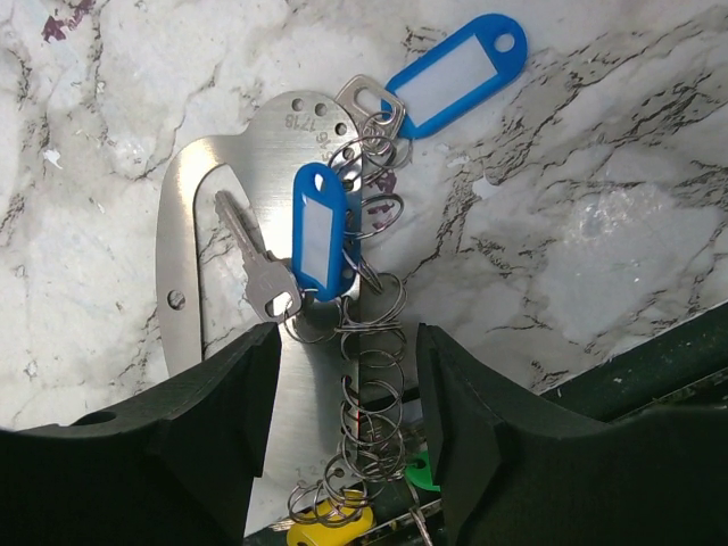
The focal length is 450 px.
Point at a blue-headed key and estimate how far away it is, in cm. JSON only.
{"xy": [479, 59], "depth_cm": 13.9}
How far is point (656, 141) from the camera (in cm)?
13.6
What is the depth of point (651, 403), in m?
0.156
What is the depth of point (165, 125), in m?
0.163
